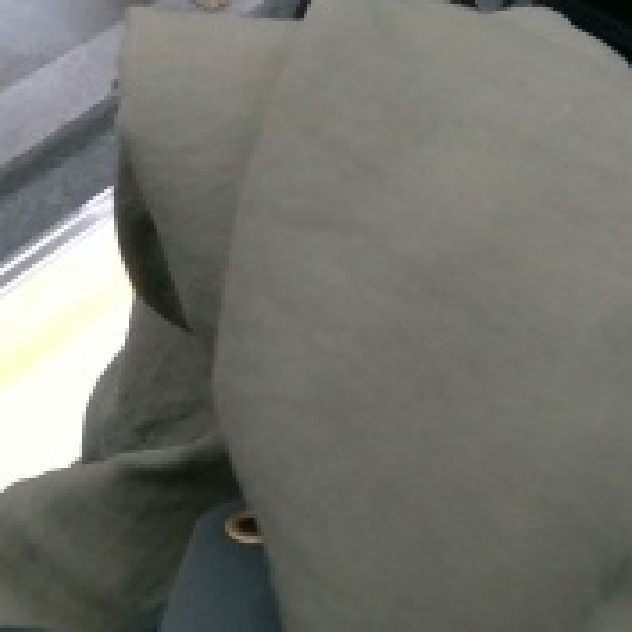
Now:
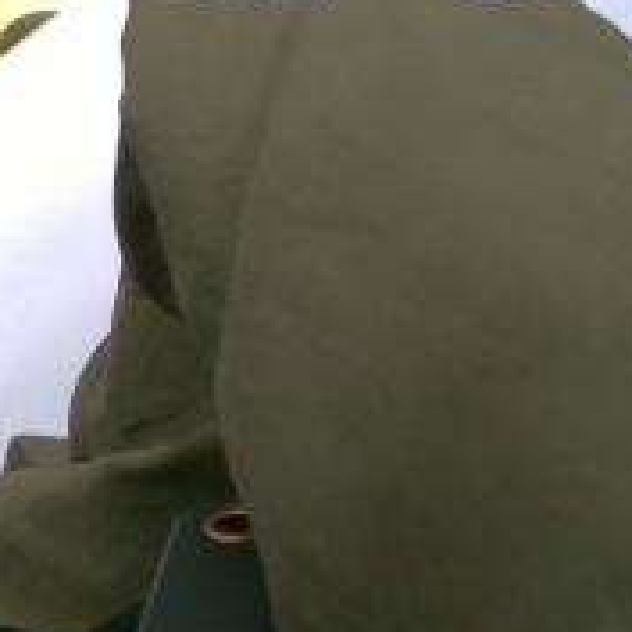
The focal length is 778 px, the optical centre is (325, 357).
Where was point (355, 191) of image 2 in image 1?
moved
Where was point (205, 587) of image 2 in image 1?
on the gripper
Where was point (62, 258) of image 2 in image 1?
hidden
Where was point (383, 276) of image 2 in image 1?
moved
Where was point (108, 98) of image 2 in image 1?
hidden
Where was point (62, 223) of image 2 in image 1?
hidden
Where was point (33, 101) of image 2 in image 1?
hidden
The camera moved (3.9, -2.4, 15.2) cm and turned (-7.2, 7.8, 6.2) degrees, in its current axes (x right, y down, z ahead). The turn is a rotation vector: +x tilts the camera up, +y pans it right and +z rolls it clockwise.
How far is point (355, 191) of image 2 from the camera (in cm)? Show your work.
Match in image 1: it moved, so can't triangulate
Depth by eye ≈ 6.7 cm
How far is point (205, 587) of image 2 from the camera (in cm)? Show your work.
Match in image 1: it moves with the camera, so can't triangulate
Depth by eye ≈ 7.4 cm
